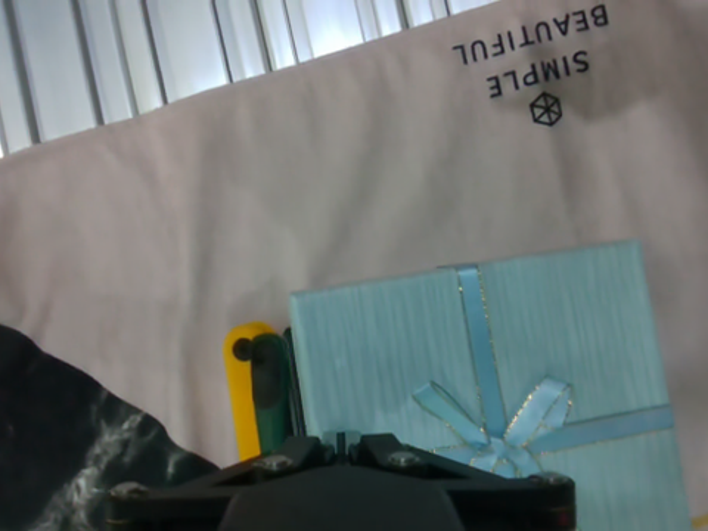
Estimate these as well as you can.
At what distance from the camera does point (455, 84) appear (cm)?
The depth is 36.2 centimetres.
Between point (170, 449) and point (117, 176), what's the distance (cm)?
I get 15.5 centimetres.
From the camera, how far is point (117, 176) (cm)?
Roughly 37.3 centimetres from the viewpoint.
